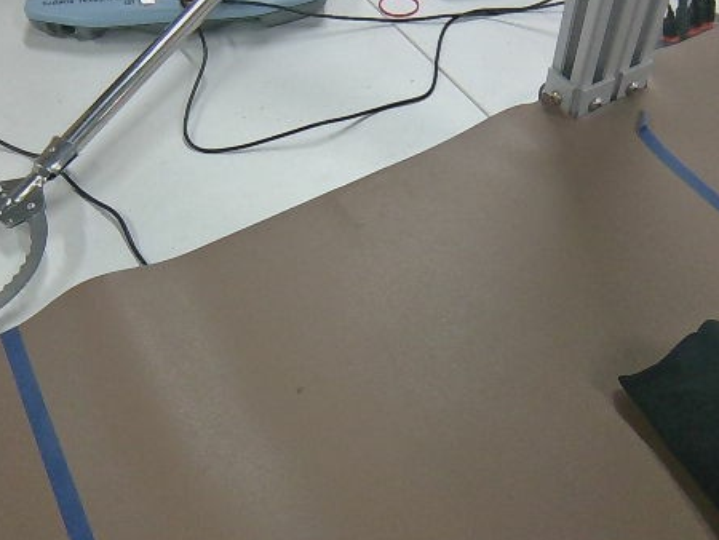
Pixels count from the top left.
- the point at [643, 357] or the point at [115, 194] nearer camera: The point at [643, 357].
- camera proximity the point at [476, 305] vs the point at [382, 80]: The point at [476, 305].
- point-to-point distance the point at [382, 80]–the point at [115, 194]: 26.2 cm.
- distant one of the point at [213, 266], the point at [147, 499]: The point at [213, 266].
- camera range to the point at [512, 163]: 47.3 cm.
